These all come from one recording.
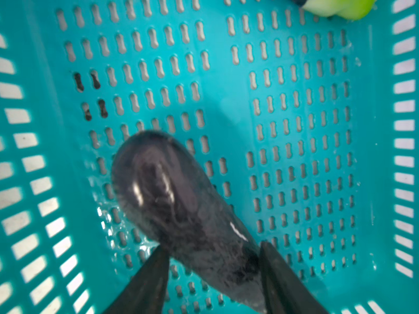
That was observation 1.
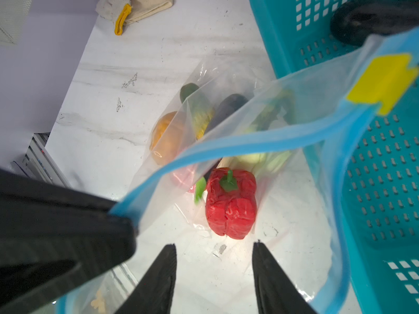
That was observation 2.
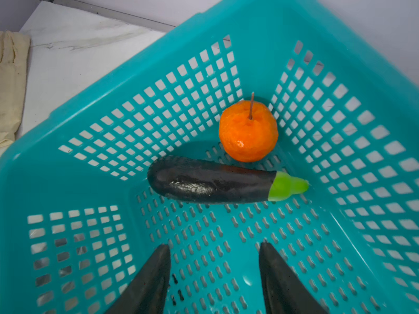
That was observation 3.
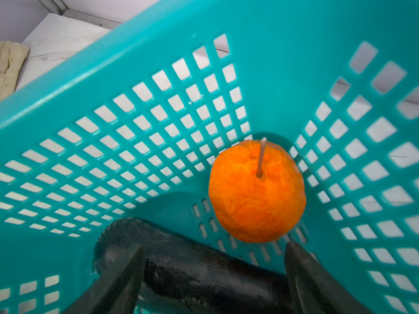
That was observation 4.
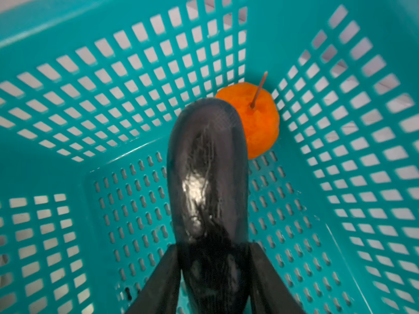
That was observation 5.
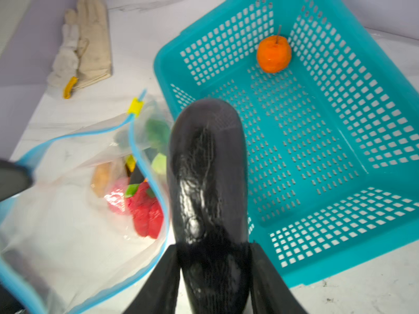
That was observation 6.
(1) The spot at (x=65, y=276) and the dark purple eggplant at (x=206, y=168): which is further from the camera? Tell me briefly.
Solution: Looks like the spot at (x=65, y=276).
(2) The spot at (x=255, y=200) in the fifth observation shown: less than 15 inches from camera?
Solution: yes
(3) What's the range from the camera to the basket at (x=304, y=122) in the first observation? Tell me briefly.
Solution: 5 inches, roughly.
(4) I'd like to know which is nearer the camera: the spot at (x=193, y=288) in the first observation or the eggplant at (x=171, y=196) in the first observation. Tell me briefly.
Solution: Closer: the eggplant at (x=171, y=196) in the first observation
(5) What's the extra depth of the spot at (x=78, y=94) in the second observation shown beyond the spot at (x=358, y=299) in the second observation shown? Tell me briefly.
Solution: by 11 inches
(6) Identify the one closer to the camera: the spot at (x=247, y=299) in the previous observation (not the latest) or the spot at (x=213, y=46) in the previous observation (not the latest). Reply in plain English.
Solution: The spot at (x=247, y=299) in the previous observation (not the latest), by the look of it.
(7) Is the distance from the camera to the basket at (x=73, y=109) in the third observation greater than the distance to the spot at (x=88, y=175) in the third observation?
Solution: no
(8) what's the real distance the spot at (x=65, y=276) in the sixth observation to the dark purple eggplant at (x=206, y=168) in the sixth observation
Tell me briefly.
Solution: ~20 inches
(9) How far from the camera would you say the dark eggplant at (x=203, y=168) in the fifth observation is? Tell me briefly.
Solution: That's 3 inches.
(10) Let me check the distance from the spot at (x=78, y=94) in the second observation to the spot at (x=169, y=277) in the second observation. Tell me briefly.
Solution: They're about 20 inches apart.
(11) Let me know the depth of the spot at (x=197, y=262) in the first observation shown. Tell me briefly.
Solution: Roughly 3 inches from the viewpoint.
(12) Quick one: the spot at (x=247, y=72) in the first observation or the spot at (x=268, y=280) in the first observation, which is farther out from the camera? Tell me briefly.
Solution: Looks like the spot at (x=247, y=72) in the first observation.
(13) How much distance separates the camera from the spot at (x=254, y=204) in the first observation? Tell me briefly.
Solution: 5 inches, roughly.
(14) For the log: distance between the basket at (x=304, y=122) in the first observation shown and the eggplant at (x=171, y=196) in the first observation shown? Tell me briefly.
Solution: Around 4 inches, point to point.
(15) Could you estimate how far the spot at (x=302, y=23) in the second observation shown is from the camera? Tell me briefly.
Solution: Around 9 inches.
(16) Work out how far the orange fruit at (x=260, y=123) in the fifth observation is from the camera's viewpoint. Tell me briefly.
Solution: About 5 inches from the camera.
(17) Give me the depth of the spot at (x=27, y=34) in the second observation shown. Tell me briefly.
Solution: Looks like 15 inches.
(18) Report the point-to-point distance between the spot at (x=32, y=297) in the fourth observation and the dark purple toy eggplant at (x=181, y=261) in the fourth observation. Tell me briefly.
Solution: Looks like 4 inches.
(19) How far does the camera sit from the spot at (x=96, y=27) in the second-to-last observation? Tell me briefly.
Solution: Roughly 3 inches from the viewpoint.
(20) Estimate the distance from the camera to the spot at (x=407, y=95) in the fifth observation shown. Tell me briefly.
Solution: I'd estimate 3 inches.
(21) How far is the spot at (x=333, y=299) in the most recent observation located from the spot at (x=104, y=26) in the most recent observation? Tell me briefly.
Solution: Just about 29 inches.
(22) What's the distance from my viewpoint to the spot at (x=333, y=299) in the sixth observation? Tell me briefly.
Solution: About 11 inches from the camera.
